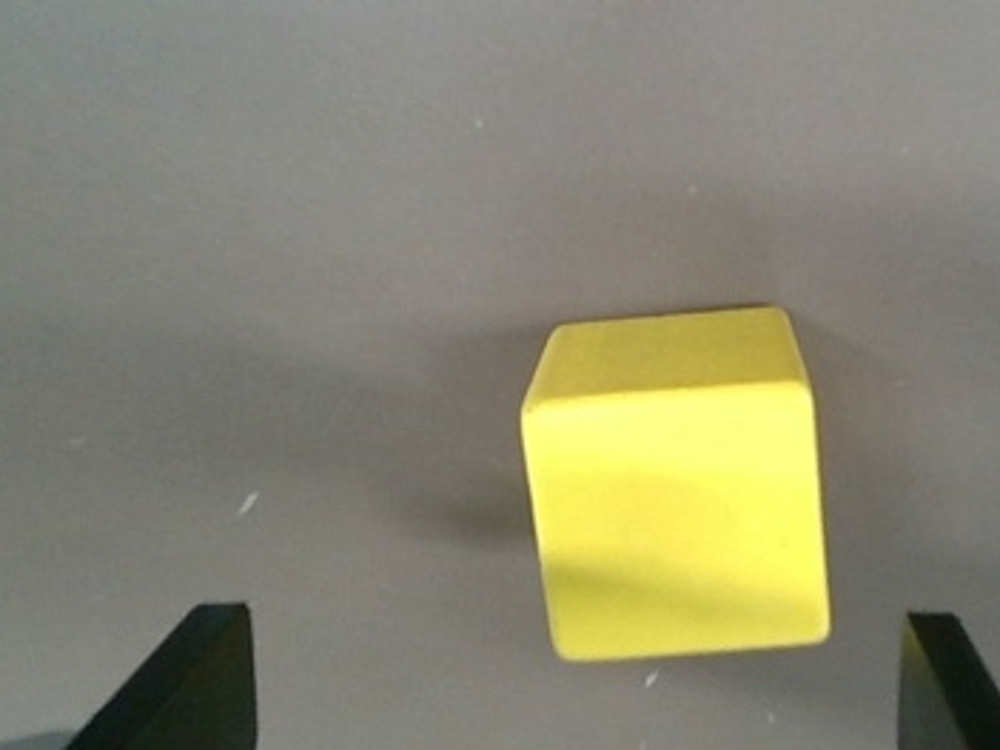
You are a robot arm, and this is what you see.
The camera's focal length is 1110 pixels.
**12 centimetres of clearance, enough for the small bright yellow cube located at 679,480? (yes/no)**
Yes.

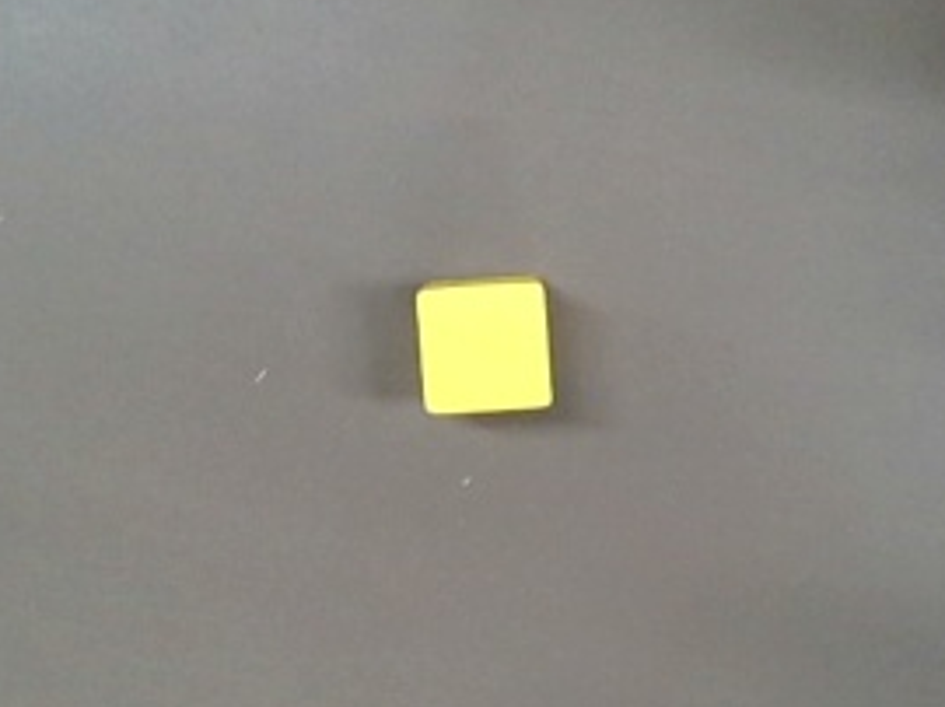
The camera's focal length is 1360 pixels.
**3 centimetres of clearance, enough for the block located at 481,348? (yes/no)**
No.

